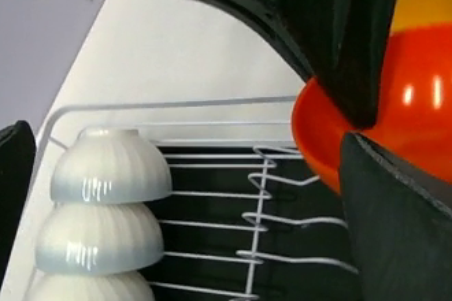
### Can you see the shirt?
No

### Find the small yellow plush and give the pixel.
Can't see any small yellow plush

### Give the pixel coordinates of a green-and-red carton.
Not in the image

